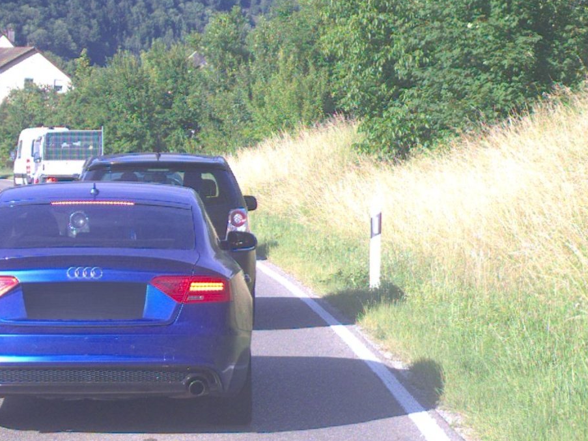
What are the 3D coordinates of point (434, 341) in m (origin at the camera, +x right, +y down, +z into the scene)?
(1.11, 0.95, 17.69)

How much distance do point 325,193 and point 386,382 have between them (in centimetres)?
3034

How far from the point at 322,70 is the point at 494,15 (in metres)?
29.8

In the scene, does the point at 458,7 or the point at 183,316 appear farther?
the point at 458,7

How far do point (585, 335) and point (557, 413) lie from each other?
14.7ft

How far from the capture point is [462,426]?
1317cm

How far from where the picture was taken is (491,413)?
1345 cm

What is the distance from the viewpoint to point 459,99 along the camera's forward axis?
4745cm

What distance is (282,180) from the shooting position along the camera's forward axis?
174 feet

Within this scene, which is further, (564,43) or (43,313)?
(564,43)

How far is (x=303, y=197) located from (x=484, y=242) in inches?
976

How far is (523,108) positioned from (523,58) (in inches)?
42.5

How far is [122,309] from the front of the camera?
11.9m

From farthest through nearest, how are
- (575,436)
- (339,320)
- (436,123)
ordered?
(436,123) > (339,320) > (575,436)

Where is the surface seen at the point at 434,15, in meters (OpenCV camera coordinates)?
(3.32, -4.81, 52.77)

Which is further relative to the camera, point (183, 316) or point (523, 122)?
point (523, 122)

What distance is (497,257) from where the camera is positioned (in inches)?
904

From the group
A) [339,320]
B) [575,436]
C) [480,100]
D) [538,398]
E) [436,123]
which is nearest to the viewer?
[575,436]

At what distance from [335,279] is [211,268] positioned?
607 inches

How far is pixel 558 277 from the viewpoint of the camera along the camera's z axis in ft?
69.8

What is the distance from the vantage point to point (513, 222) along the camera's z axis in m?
27.9

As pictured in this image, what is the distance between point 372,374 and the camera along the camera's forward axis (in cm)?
1620

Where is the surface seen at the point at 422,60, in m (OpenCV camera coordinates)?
(3.02, -3.74, 52.30)
